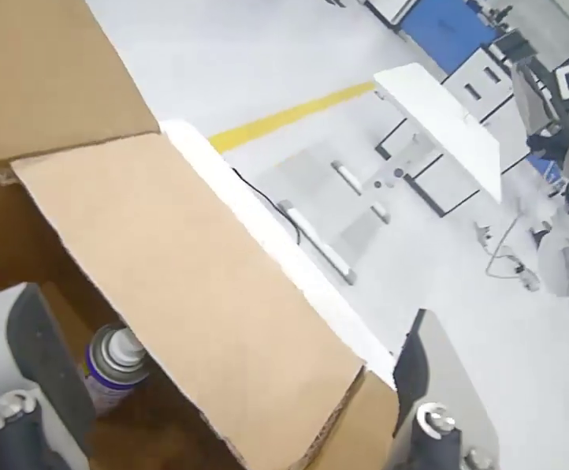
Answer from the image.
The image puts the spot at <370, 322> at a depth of 1.63 m.
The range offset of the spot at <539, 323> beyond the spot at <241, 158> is 1.06 m.
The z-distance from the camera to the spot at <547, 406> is 2.23 m.
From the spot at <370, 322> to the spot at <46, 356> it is 1.63 m.
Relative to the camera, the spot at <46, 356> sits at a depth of 0.09 m.
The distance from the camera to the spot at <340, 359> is 0.26 m.
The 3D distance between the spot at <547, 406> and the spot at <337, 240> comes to 1.66 m.
